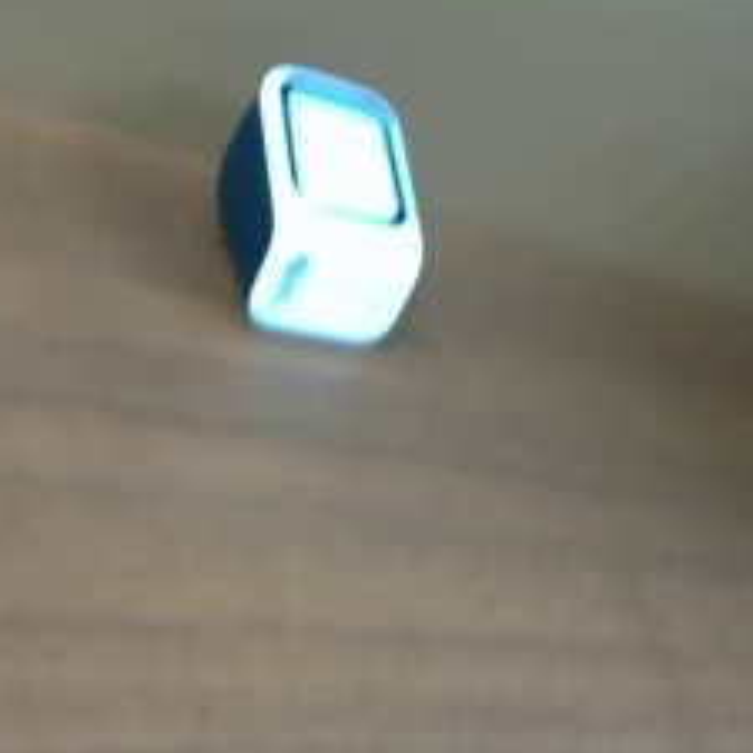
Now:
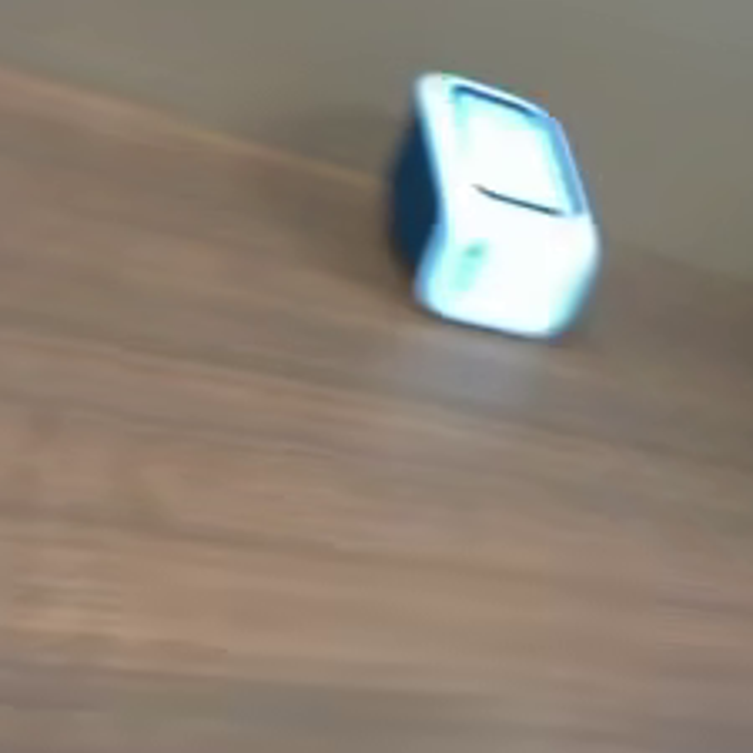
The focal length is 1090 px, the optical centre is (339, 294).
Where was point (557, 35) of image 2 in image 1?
[405, 21]
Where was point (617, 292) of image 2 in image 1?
[444, 278]
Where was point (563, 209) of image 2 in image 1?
[392, 216]
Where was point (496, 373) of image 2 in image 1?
[317, 388]
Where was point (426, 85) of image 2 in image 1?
[264, 86]
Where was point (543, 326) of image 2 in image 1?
[367, 335]
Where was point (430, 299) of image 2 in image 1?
[254, 312]
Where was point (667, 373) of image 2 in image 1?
[497, 375]
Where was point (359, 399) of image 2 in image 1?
[168, 437]
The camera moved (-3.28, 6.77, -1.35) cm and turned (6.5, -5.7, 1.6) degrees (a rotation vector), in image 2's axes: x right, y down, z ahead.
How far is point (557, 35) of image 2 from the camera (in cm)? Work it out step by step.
Same point in image 1: (405, 21)
Lens distortion: small
Without the rotation = (405, 21) rotated by (-6.5, 5.7, -1.6) degrees = (506, 144)
Parallax in y = 144 - 35 = 109 px
Pixels from centre = 144 - 294 = -150 px
Depth = (focal length × move down - pixels from centre × move ahead) / parallax = (1090 × 6.77 - (-150) × (-1.35)) / 109 = (7379.3 - 202.5) / 109 = 7176.8 / 109 = 65.8 cm
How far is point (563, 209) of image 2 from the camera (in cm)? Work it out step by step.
Same point in image 1: (392, 216)
Lens distortion: small
Without the rotation = (392, 216) rotated by (-6.5, 5.7, -1.6) degrees = (501, 337)
Parallax in y = 337 - 209 = 128 px
Pixels from centre = 337 - 294 = 43 px
Depth = (focal length × move down - pixels from centre × move ahead) / parallax = (1090 × 6.77 - 43 × (-1.35)) / 128 = (7379.3 - (-58.05)) / 128 = 7437.35 / 128 = 58.1 cm
